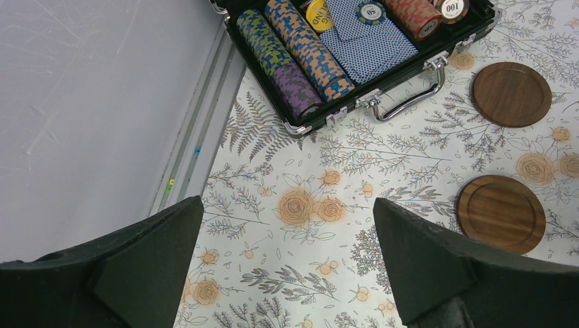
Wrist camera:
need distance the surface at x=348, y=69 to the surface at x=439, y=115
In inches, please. around 5.0 in
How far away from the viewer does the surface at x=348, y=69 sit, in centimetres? around 36.4 cm
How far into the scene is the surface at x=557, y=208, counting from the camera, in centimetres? around 31.9 cm
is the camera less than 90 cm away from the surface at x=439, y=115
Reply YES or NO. YES
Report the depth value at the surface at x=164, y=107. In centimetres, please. around 40.6 cm
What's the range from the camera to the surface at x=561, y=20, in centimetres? around 38.4 cm
